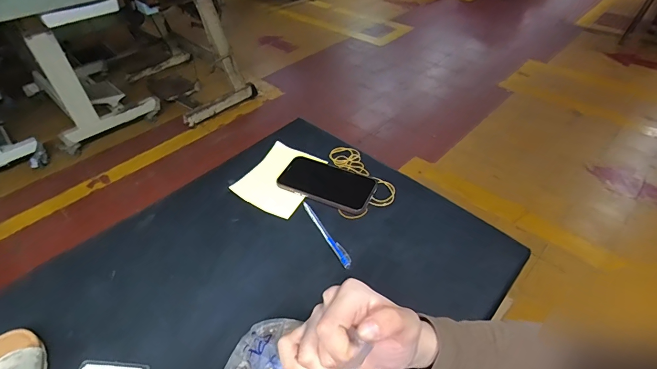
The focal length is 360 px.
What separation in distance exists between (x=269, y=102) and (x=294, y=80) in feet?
0.72

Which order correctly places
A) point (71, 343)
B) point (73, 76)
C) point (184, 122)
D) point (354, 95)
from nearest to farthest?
point (71, 343) → point (73, 76) → point (184, 122) → point (354, 95)

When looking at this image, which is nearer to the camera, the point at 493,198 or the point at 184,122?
the point at 493,198

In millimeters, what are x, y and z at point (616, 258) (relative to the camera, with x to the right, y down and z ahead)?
(1086, 280, 1350)

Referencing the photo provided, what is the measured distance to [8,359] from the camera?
37.3 cm

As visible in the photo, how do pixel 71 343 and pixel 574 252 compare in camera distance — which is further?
pixel 574 252

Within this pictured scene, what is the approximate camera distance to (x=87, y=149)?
174.0 cm

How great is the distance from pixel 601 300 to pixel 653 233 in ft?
1.17

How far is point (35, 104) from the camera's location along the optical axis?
6.324 feet

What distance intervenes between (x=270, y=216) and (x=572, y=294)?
130.2 cm

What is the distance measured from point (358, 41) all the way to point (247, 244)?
2566 millimetres

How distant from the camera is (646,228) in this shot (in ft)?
4.57

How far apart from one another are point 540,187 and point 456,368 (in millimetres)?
1549

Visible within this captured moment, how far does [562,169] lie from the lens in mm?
1704

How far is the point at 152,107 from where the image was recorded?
184.0 cm

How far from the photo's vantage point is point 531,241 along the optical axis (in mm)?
1428

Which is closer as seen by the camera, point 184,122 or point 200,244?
point 200,244

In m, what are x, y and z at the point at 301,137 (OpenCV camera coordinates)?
(-0.051, -0.091, 0.684)

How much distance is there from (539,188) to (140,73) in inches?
90.99

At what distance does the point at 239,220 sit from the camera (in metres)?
0.56

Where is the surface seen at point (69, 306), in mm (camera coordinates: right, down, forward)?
(-327, 154, 453)

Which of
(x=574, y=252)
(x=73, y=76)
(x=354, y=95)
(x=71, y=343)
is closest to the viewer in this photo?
(x=71, y=343)

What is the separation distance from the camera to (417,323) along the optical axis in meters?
0.26
